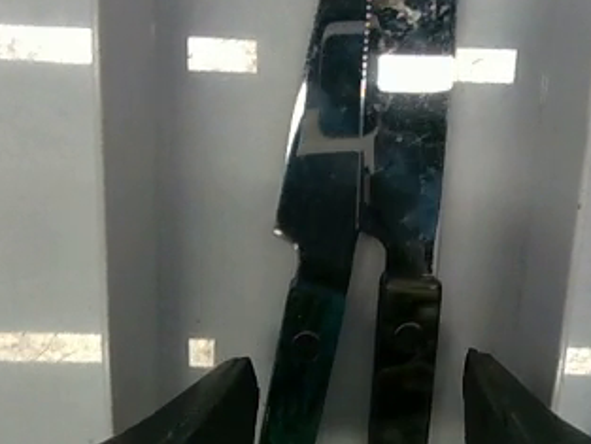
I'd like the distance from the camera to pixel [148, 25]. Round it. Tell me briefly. From where the picture was taken, pixel [148, 25] is about 15 cm away.
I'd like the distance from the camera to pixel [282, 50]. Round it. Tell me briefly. From where the picture was taken, pixel [282, 50] is about 15 cm away.
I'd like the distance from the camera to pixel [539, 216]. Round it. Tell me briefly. From where the picture was taken, pixel [539, 216] is about 15 cm away.
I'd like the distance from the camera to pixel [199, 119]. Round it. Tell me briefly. From where the picture was taken, pixel [199, 119] is about 15 cm away.
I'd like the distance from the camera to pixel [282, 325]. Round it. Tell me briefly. From where the picture was taken, pixel [282, 325] is about 15 cm away.
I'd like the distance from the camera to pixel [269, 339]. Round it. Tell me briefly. From where the picture was taken, pixel [269, 339] is about 16 cm away.
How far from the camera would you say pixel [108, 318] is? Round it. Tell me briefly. From the viewpoint of this photo, pixel [108, 318] is 16 cm away.
